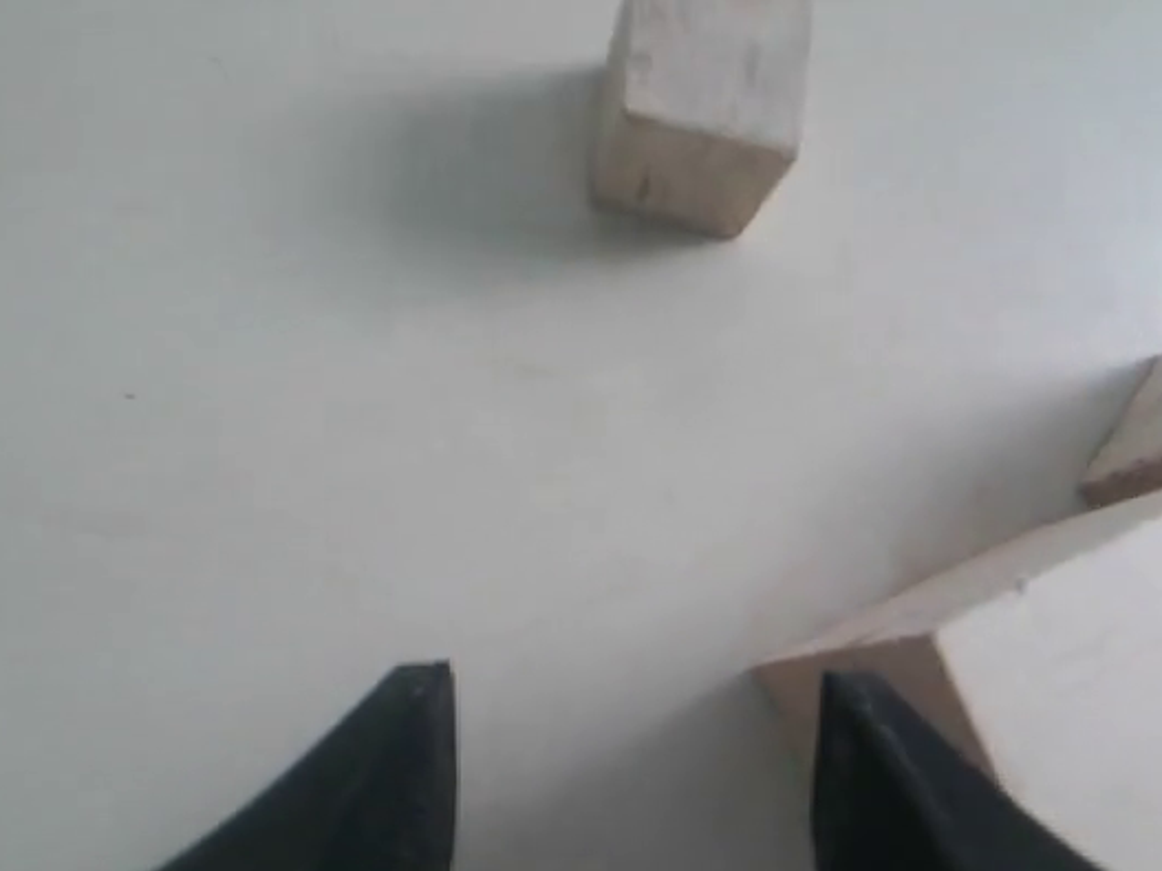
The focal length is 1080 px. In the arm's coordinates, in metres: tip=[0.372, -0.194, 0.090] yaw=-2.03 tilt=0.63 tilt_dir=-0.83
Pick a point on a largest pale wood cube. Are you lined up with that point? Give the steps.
Largest pale wood cube: at (1134, 662)
Spot straight below the gripper: (505, 724)
Gap right in the picture ≈ 0.090 m
Gap up in the picture ≈ 0.012 m
Picture right, in the arm's axes = (cos(yaw), sin(yaw)) = (cos(-2.03), sin(-2.03)) = (-0.443, -0.896)
Picture up, in the arm's axes = (-sin(yaw), cos(yaw)) = (0.896, -0.443)
Move = gap right × picture right + gap up × picture up = 0.090 × (-0.443, -0.896) + 0.012 × (0.896, -0.443) = (-0.029, -0.086) m
New position = tip + move = (0.372, -0.194) + (-0.029, -0.086) = (0.343, -0.280) m
Length of the move = √((-0.029)² + (-0.086)²) = 0.091 m
Lined up (within 0.02 m)? 0.091 ≥ 0.02, so no
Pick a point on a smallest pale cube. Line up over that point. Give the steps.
Smallest pale cube: at (708, 60)
Spot straight below the gripper: (505, 724)
Gap right in the picture ≈ 0.031 m
Gap up in the picture ≈ 0.135 m
Picture right, in the arm's axes = (cos(yaw), sin(yaw)) = (cos(-2.03), sin(-2.03)) = (-0.443, -0.896)
Picture up, in the arm's axes = (-sin(yaw), cos(yaw)) = (0.896, -0.443)
Move = gap right × picture right + gap up × picture up = 0.031 × (-0.443, -0.896) + 0.135 × (0.896, -0.443) = (0.107, -0.088) m
New position = tip + move = (0.372, -0.194) + (0.107, -0.088) = (0.479, -0.282) m
Length of the move = √(0.107² + (-0.088)²) = 0.139 m
Lined up already (within 0.02 m)? 0.139 ≥ 0.02, so no
